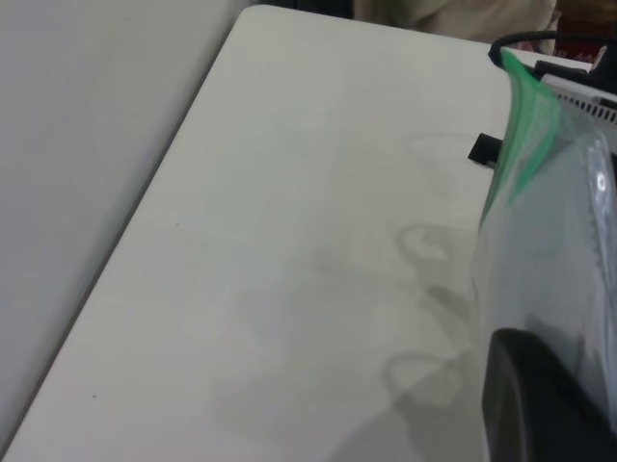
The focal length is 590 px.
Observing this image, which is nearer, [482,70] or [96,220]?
[96,220]

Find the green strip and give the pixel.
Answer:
(520,144)

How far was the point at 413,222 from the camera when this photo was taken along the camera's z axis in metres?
0.503

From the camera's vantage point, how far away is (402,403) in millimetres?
392

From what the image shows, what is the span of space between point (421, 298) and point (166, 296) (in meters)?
0.191

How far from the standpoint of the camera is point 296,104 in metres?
0.597

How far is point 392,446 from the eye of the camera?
1.223 feet

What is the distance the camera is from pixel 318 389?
0.394 metres

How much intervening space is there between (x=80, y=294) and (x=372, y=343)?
8.81 inches

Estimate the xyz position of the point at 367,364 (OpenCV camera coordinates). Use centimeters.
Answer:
(3.7, 8.8, 41.0)

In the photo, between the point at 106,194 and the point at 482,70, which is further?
the point at 482,70

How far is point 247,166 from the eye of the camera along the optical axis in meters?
0.533

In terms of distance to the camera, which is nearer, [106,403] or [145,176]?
[106,403]

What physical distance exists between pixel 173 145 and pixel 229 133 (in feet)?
0.178

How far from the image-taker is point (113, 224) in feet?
1.621

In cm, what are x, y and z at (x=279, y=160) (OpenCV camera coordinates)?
(-3.3, -7.2, 54.1)

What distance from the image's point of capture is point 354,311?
0.438 meters

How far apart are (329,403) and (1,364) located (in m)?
0.212
